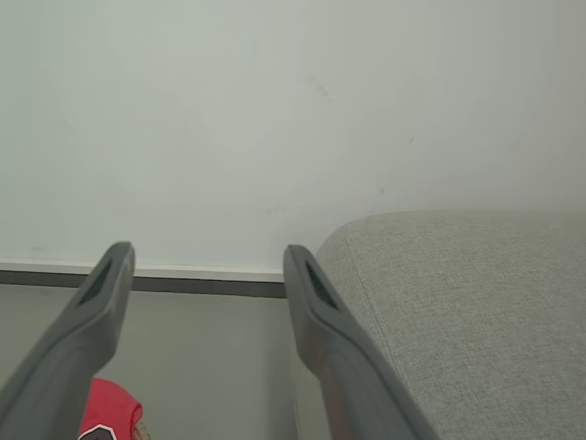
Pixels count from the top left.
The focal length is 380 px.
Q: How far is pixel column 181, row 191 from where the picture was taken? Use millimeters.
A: About 689 mm
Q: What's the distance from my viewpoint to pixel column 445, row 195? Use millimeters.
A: About 739 mm
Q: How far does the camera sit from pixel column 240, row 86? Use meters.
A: About 0.608 m
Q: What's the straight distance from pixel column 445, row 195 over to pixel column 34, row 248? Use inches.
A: About 32.1 in
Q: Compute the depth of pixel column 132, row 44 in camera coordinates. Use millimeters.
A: About 558 mm
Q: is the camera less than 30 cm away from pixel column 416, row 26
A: No
